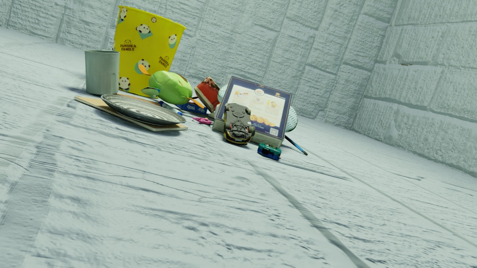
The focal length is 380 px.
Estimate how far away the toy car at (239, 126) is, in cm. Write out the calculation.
Edge pixels: (238, 104), (238, 144)
True size ≈ 9.7 cm
Apparent size = 144 - 104 = 40 px
Distance = focal length · true size / apparent size = 380 · 9.7 / 40 = 92.1 cm
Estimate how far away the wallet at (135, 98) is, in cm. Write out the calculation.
Edge pixels: (117, 93), (159, 104)
True size ≈ 11.4 cm
Apparent size = √((159 - 117)² + (104 - 93)²) = 43 px
Distance = focal length · true size / apparent size = 380 · 11.4 / 43 = 100.7 cm
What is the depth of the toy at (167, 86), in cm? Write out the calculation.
Edge pixels: (140, 90), (204, 106)
True size ≈ 19.2 cm
Apparent size = √((204 - 140)² + (106 - 90)²) = 66 px
Distance = focal length · true size / apparent size = 380 · 19.2 / 66 = 110.5 cm
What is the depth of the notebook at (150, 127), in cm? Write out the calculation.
Edge pixels: (75, 96), (184, 130)
True size ≈ 24.8 cm
Apparent size = √((184 - 75)² + (130 - 96)²) = 114 px
Distance = focal length · true size / apparent size = 380 · 24.8 / 114 = 82.7 cm
